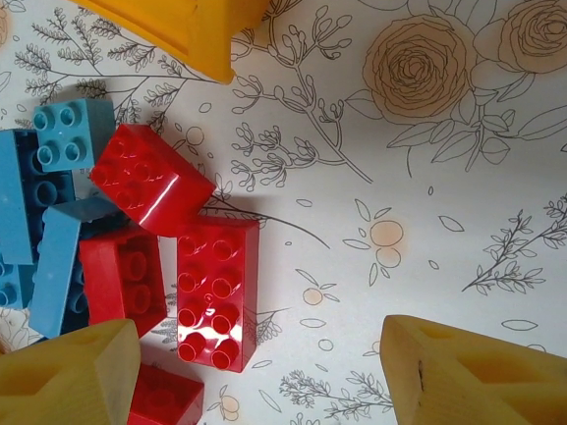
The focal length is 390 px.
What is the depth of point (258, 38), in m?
0.163
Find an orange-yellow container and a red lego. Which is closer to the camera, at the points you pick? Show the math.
Orange-yellow container: pixel (190, 18), depth ≈ 12.3 cm
Red lego: pixel (140, 172), depth ≈ 16.4 cm
Compare the depths: 12.3 < 16.4
Closer: orange-yellow container
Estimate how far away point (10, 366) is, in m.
0.070
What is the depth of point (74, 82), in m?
0.196
